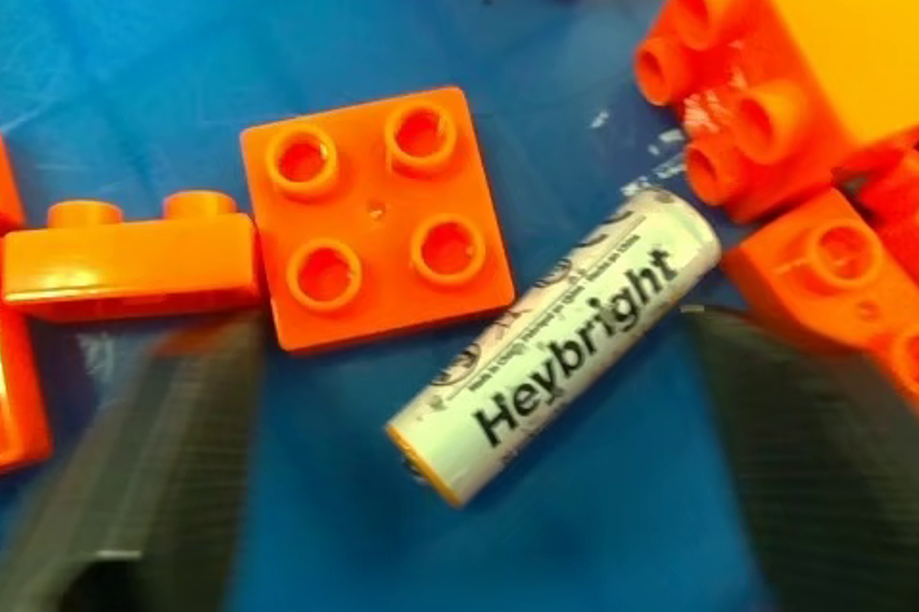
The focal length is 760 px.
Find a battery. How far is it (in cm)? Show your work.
Position in the image: (586, 313)
Edge pixels: (418, 471), (693, 209)
Apparent size = sqrt((693 - 418)^2 + (471 - 209)^2) = 380 px
Real size ≈ 5.0 cm
Distance = focal length * real size / apparent size = 760 * 5.0 / 380 = 10.0 cm
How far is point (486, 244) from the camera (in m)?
0.100
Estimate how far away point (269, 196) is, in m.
0.102
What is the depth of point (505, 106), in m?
0.112
